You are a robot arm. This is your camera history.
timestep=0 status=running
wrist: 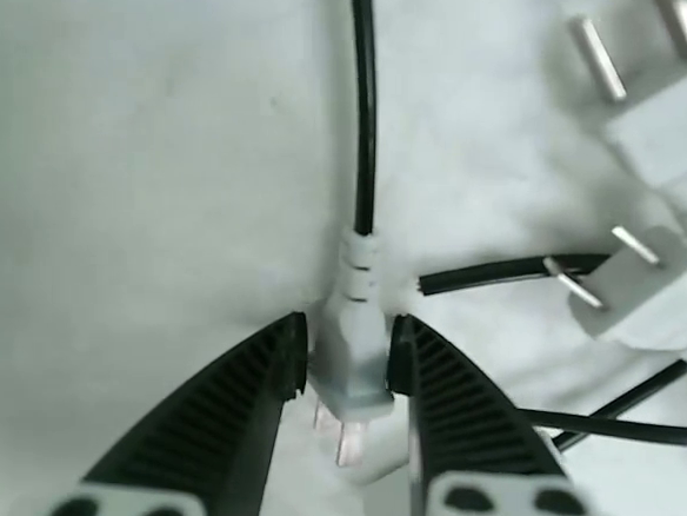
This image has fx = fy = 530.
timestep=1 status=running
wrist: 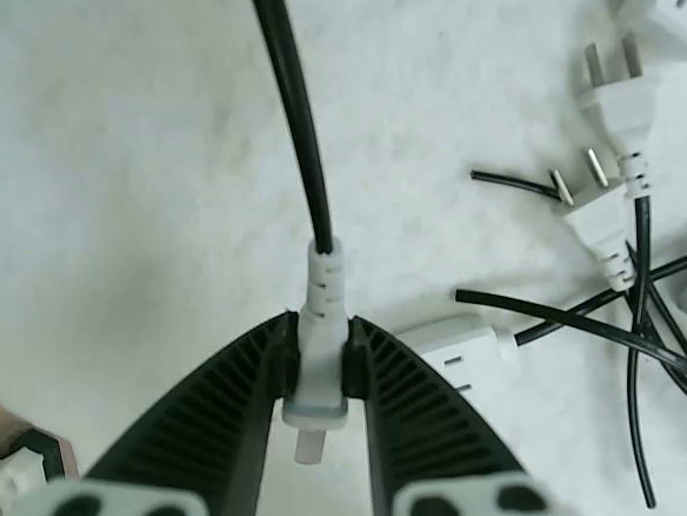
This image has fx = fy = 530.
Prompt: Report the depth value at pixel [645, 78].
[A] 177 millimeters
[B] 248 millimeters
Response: [A] 177 millimeters

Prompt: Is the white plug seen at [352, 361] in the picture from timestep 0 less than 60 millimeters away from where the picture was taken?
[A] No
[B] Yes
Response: [A] No

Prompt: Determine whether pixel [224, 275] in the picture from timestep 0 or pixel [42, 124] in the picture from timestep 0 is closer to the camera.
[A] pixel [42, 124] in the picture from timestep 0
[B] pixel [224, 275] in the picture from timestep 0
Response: [A] pixel [42, 124] in the picture from timestep 0

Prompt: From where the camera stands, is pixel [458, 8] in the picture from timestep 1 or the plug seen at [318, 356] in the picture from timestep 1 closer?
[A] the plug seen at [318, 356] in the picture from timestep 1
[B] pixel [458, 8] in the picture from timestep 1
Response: [A] the plug seen at [318, 356] in the picture from timestep 1

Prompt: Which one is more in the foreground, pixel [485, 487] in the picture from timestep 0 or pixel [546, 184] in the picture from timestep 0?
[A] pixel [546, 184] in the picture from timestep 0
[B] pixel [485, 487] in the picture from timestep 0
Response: [B] pixel [485, 487] in the picture from timestep 0

